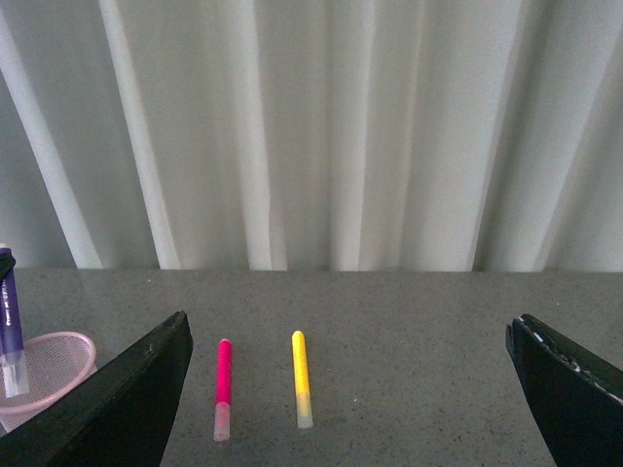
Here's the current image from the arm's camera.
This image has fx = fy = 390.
> Could you estimate how far the purple pen seen at (10, 331) is from the camera?
Measured from the camera, the purple pen seen at (10, 331) is 35.0 cm away.
> Who's closer to the camera, the cup seen at (44, 365) or the point at (460, 333)?
Of the point at (460, 333) and the cup seen at (44, 365), the one nearer the lens is the cup seen at (44, 365).
> How far back from the lens is the point at (363, 80)?
In camera coordinates, the point at (363, 80) has a depth of 49.5 cm.
> Report the depth value at the point at (321, 325).
In this image, the depth of the point at (321, 325) is roughly 53.1 cm.
